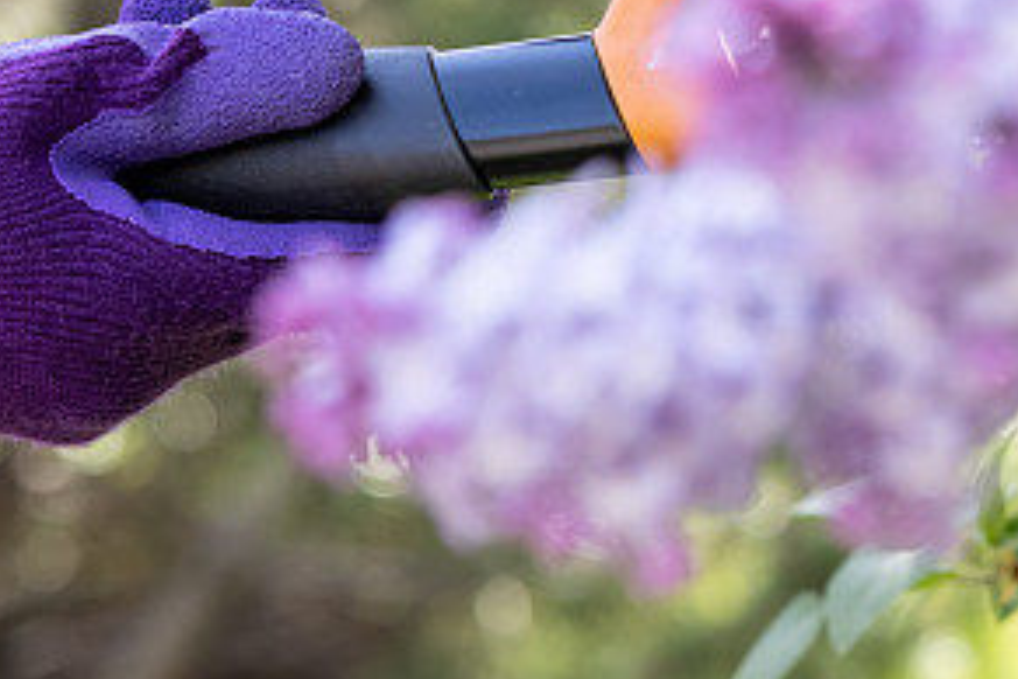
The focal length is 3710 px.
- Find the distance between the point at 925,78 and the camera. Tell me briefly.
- About 60.0cm from the camera.
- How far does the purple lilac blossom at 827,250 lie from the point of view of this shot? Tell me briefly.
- Somewhere near 60.7cm.
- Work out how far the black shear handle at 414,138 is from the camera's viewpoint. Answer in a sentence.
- I'd say 87.2cm.
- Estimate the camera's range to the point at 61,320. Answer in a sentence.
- The camera is 88.1cm from the point at 61,320.
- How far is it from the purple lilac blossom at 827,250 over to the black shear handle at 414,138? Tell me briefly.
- Approximately 28.5cm.
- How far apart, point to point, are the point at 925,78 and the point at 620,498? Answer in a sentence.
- That's roughly 8.5cm.
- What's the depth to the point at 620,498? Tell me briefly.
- Maybe 60.7cm.
